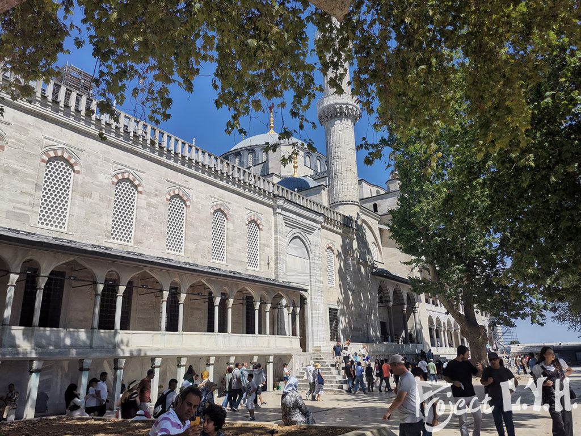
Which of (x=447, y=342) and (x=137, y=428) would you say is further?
(x=447, y=342)

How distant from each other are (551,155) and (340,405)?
9.73 m

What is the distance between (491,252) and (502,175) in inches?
419

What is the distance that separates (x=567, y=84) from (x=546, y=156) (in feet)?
5.86

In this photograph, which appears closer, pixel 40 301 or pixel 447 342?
pixel 40 301

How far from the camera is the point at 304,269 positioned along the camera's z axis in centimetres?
2395

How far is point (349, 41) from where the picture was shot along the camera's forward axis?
324 inches

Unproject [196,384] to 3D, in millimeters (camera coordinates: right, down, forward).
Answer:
(-2914, 5167, 12844)

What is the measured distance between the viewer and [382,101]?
8.05 meters

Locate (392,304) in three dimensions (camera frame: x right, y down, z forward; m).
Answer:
(7.99, 6.75, 32.31)

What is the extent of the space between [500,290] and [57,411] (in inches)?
779

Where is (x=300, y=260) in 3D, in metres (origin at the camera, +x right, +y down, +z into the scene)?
(0.57, 2.44, 23.92)

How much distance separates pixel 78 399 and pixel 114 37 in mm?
7743

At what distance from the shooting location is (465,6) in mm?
7109

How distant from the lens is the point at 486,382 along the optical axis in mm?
6836

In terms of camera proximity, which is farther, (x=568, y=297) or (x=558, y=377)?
(x=568, y=297)

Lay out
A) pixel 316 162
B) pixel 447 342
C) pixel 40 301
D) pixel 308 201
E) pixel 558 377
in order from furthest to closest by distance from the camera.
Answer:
pixel 316 162
pixel 447 342
pixel 308 201
pixel 40 301
pixel 558 377

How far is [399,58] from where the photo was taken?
24.4 feet

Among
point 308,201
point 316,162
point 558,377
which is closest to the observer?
point 558,377

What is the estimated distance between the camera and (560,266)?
33.5 ft

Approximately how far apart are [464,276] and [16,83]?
20.4 meters

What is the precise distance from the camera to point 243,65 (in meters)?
7.53

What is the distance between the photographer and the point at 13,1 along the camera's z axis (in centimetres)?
432
